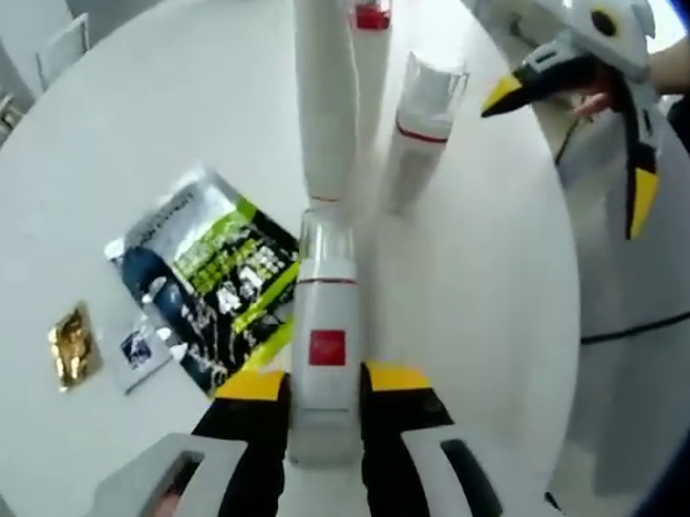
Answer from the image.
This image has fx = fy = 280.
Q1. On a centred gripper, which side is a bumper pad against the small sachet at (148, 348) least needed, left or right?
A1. right

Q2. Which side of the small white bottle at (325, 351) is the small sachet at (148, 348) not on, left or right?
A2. right

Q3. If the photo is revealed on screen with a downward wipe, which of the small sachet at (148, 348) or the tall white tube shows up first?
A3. the tall white tube

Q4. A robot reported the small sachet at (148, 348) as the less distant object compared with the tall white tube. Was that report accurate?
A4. no

